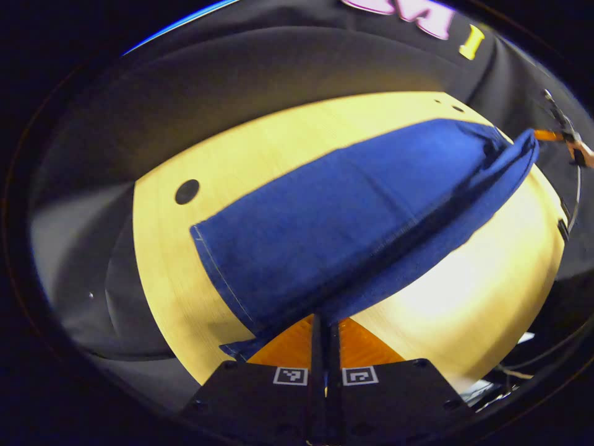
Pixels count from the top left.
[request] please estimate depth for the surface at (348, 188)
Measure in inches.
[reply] 9.9 in
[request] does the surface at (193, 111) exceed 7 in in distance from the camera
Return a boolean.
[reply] True
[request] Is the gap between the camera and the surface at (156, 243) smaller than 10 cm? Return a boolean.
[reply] False
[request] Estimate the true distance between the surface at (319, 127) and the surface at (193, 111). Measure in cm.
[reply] 23.2 cm
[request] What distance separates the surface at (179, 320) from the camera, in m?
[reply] 0.202 m
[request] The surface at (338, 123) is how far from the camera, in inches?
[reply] 12.7 in
